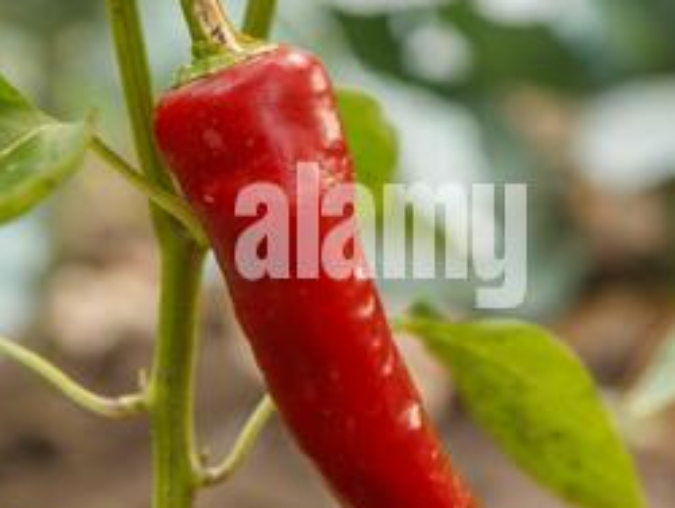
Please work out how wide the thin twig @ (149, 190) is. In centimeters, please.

around 0.2 cm

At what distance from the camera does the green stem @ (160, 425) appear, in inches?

around 18.1 in

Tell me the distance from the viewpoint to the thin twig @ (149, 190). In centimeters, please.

around 43.4 cm

